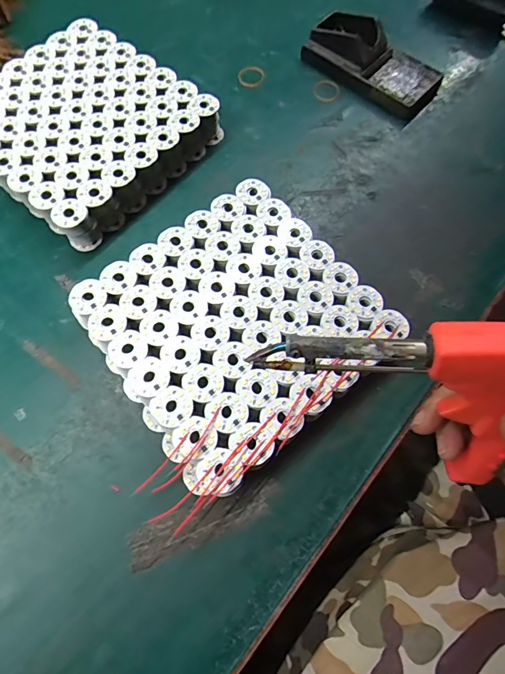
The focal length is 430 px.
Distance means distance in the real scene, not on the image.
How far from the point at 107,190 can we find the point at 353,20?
379 millimetres

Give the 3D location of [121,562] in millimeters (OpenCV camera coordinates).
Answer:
(-97, 168, 318)

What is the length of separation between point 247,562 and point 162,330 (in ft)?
0.632

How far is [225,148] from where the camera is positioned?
0.478 meters

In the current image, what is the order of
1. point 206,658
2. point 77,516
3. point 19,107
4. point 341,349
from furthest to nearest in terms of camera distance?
point 19,107, point 77,516, point 206,658, point 341,349

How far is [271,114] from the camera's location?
500mm

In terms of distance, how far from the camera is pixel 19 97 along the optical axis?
0.444 m

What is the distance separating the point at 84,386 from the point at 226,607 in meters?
0.207

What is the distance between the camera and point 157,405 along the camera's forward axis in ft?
1.096

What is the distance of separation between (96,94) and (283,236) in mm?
259

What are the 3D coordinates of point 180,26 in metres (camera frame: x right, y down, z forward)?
(-0.095, -0.410, 0.563)

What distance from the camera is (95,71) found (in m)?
0.465

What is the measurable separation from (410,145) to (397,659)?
484 mm

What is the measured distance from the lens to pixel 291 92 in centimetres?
51.1

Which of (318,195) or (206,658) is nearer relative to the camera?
(206,658)

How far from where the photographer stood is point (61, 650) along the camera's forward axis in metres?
0.295

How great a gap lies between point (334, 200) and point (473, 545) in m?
0.340

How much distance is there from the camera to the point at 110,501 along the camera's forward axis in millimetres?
334

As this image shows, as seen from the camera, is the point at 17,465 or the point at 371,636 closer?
the point at 371,636

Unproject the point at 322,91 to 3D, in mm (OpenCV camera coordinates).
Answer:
(84, -295, 513)

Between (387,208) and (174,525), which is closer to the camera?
(174,525)

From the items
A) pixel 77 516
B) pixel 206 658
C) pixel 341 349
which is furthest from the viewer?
pixel 77 516

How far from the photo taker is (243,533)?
0.328 metres
